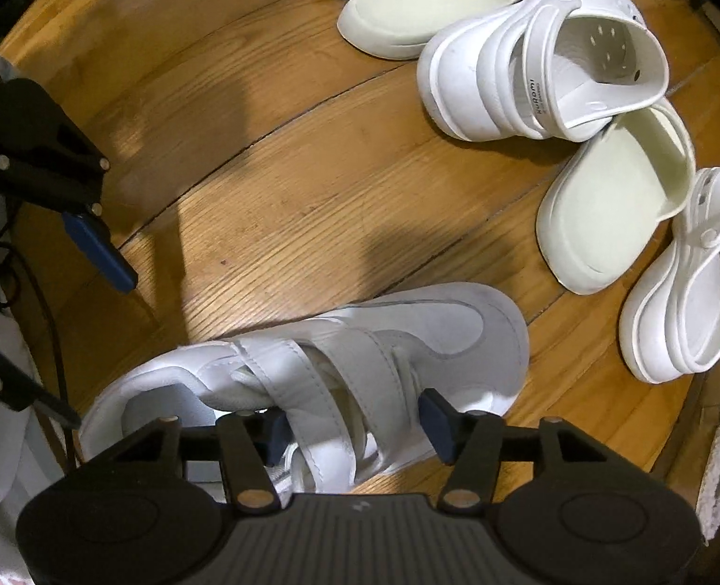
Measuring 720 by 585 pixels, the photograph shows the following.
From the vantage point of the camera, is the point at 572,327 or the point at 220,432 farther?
the point at 572,327

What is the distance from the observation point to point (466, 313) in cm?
18.3

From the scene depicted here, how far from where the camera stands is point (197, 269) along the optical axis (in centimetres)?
22.0

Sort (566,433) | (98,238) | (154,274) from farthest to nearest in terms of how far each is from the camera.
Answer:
(154,274) → (98,238) → (566,433)

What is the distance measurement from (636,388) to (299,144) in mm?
345

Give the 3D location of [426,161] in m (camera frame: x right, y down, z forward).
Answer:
(0.046, -0.094, 0.236)

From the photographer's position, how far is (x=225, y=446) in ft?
0.236

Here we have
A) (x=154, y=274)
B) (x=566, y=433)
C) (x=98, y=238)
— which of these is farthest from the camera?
(x=154, y=274)

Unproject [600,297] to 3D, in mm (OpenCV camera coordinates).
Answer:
(196, 1, 240)

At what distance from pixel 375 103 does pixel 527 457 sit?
24.5 cm

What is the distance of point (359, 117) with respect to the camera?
0.771 feet

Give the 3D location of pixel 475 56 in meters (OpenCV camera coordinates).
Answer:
(0.067, -0.139, 0.164)

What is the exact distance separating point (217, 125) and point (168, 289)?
0.125 metres

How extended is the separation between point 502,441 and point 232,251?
0.654 ft

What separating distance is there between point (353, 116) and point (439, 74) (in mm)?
75

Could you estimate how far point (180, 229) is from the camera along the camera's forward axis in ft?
0.725

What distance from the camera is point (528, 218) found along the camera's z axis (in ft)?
0.785

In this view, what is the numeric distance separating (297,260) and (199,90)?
16.7 cm

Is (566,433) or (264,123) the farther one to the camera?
(264,123)

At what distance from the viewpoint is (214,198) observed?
22.4 centimetres

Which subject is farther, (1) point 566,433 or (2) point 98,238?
(2) point 98,238

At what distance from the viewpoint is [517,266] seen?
23.6 cm

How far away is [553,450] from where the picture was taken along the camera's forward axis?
0.222 ft
